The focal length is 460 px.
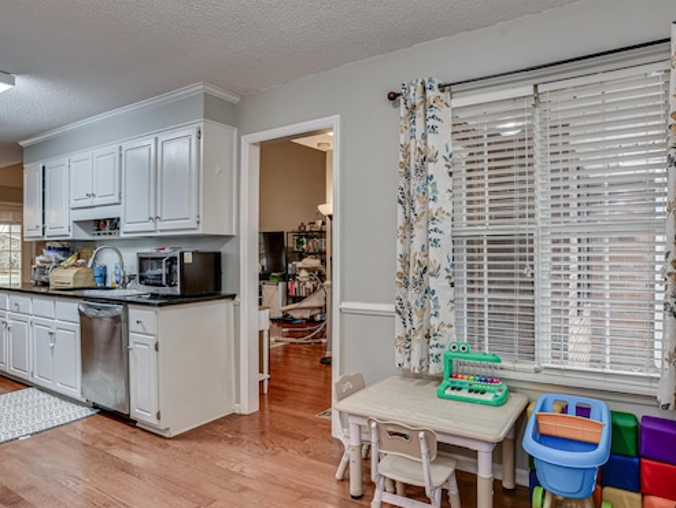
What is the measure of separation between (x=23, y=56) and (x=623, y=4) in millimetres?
3522

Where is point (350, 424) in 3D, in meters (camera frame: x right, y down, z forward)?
(0.07, 0.86, 2.32)

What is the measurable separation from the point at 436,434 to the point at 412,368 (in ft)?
2.05

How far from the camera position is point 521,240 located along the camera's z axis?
2454 mm

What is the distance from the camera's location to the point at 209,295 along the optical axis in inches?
143

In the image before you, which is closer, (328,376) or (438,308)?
(438,308)

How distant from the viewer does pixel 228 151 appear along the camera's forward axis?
3.70 metres

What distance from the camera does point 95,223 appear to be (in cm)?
478

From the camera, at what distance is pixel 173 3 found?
2373 mm

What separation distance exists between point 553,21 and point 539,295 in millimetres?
1455

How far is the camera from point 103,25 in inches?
103

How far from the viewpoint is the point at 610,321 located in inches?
86.9

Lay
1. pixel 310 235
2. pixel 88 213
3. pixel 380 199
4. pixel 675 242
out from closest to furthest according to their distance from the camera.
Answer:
pixel 675 242 → pixel 380 199 → pixel 88 213 → pixel 310 235

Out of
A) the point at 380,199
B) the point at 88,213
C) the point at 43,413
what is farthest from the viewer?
the point at 88,213

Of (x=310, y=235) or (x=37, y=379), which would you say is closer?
(x=37, y=379)

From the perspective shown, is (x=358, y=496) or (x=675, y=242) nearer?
(x=675, y=242)

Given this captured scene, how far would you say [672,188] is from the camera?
6.37 feet

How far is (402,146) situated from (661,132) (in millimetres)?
1299

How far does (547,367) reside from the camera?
2383 millimetres

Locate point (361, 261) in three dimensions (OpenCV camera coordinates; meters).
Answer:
(0.16, 0.05, 3.04)

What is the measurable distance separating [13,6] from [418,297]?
8.60 ft

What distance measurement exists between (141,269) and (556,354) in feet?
10.7

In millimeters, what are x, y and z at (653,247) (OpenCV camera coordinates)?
(1495, -29, 2097)
